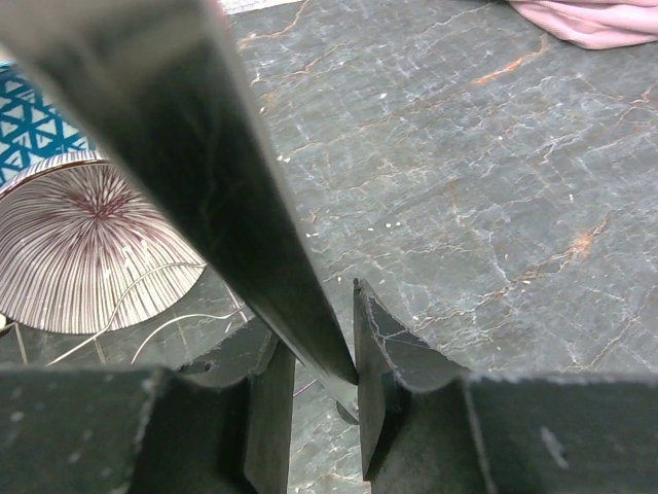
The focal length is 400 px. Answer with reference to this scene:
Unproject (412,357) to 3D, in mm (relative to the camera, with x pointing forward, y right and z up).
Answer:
(80, 17, -22)

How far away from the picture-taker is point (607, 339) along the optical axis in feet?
0.816

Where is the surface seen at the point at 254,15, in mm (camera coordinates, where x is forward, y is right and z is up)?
(424, -79, 247)

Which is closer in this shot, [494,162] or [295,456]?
[295,456]

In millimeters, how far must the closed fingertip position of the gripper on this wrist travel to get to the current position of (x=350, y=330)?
126

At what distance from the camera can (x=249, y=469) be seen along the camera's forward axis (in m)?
0.069

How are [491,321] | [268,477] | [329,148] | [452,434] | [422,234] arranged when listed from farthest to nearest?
[329,148] → [422,234] → [491,321] → [268,477] → [452,434]

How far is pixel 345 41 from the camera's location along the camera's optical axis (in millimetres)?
392

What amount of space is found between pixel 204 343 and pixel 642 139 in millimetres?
363

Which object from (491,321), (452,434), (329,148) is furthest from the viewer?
(329,148)

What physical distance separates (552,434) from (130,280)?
0.282 meters

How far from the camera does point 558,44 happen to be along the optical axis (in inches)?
14.23

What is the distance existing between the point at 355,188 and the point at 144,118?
27.9cm

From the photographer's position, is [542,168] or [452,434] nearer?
[452,434]

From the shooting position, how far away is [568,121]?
1.062 feet

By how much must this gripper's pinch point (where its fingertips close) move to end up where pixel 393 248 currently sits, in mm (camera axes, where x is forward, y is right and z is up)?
(141, 48, 17)

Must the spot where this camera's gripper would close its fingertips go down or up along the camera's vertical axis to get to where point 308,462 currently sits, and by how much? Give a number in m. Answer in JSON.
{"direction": "down", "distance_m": 0.110}

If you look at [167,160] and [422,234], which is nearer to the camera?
[167,160]

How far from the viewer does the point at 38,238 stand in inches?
8.71

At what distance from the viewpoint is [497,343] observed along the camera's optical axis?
25.5 centimetres

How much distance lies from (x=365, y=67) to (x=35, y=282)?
12.34 inches

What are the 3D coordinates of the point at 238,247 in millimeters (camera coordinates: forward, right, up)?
(61, -14, 0)

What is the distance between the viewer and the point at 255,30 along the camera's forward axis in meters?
0.413

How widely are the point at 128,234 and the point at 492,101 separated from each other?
0.305m

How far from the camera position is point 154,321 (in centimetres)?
28.4

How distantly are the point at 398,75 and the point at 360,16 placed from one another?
0.307 ft

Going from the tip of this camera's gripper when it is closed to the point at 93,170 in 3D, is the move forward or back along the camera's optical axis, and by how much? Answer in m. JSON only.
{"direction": "forward", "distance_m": 0.056}
